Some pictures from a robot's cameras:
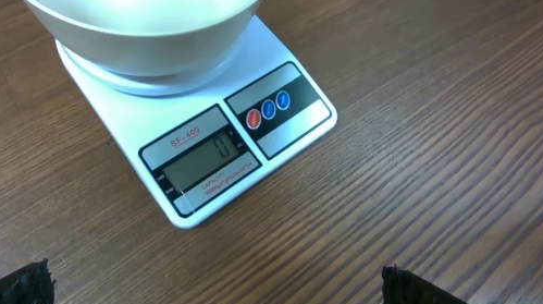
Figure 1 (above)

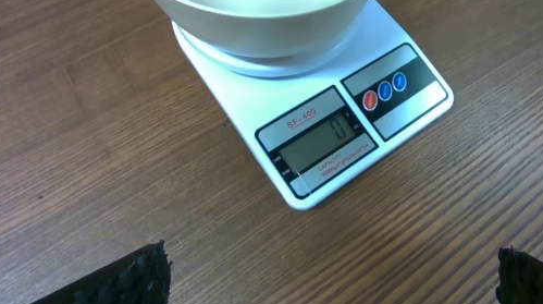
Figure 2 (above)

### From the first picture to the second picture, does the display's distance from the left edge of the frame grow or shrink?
grow

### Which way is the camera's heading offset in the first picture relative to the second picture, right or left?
right

